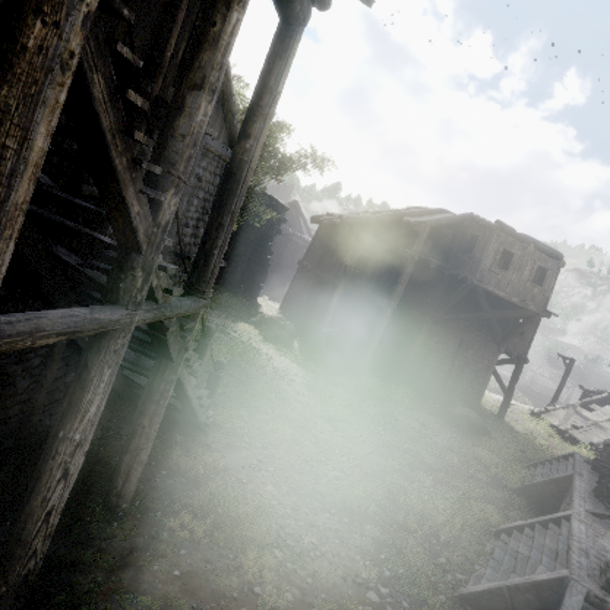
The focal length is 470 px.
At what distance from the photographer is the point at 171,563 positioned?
781 cm

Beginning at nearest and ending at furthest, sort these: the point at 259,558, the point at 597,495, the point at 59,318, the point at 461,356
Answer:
1. the point at 59,318
2. the point at 259,558
3. the point at 597,495
4. the point at 461,356

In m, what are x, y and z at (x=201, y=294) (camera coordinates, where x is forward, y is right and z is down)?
(8.05, -1.67, -0.20)

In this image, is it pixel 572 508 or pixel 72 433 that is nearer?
pixel 72 433

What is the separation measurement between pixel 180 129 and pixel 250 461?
845cm

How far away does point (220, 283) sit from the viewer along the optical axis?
31161 millimetres

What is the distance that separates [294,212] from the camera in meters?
52.3

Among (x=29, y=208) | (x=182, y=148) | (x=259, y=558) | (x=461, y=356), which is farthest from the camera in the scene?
(x=461, y=356)

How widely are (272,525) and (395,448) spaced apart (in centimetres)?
745

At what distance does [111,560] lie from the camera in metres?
7.49

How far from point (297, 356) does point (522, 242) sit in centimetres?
1205

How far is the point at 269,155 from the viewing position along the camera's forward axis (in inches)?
891

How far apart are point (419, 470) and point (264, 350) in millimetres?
7962

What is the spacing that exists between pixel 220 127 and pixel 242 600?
968cm

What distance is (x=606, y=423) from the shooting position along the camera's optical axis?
28.2m

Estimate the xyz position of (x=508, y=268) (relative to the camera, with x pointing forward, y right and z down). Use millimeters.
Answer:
(21488, 9868, -1789)

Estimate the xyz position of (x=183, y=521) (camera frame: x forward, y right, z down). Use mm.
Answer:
(8749, -2041, 3737)

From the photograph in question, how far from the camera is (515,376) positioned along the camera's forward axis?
85.3ft

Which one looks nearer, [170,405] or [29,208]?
[29,208]

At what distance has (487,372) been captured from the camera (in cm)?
2506

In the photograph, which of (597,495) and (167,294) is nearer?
(167,294)

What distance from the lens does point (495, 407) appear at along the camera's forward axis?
28.5m

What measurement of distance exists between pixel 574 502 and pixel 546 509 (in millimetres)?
3670
